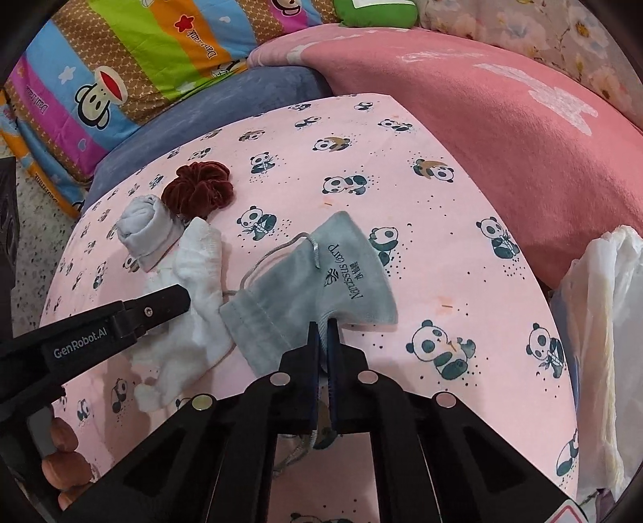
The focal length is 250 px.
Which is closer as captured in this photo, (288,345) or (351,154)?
(288,345)

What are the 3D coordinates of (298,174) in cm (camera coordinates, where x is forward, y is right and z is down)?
(20.0, -2.1, -8.2)

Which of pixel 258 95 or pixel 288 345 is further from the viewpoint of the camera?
pixel 258 95

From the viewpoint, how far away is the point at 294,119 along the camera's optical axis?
266 mm

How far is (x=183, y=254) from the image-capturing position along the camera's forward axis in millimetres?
144

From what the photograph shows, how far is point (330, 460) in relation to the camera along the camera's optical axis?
9.3 cm

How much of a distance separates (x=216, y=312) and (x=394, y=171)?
0.538 ft

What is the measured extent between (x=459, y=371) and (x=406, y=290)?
0.052 m

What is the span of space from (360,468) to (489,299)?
0.364 feet

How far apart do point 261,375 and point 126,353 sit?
11.8 centimetres

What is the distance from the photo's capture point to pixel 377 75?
330 mm

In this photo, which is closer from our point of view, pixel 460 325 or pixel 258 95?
pixel 460 325

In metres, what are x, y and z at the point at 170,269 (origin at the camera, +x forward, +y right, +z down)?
(0.149, -0.105, -0.001)

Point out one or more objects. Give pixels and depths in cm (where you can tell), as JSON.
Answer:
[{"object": "white bin bag", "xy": [603, 322]}, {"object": "pink bed", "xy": [522, 133]}, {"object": "striped cartoon pillow", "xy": [120, 60]}, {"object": "grey drawstring pouch", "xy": [321, 274], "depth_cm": 13.6}, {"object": "glove", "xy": [197, 290], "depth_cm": 13.7}]

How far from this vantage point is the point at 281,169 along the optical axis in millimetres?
209

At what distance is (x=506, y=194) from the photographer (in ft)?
0.855

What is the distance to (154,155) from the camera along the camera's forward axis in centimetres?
40.1

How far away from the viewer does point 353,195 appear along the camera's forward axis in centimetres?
17.5
